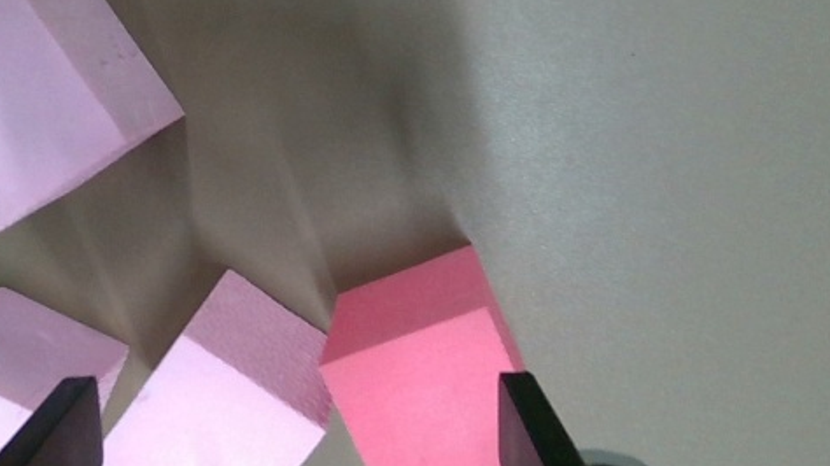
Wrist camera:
### If someone said the camera shows the pink block at (x=32, y=93) on the gripper's left, would you disagree or agree? Return JSON.
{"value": "agree"}

### If the image is cropped to the columns between its right edge and the pink block at (x=32, y=93)'s center, is the purple block at (x=230, y=414)'s center inside the crop? Return JSON.
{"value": "yes"}

### In a 1x2 grid whose cells are indexed by increasing x, which cell contains the purple block at (x=230, y=414), column 0 or column 1? Return JSON.
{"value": "column 0"}

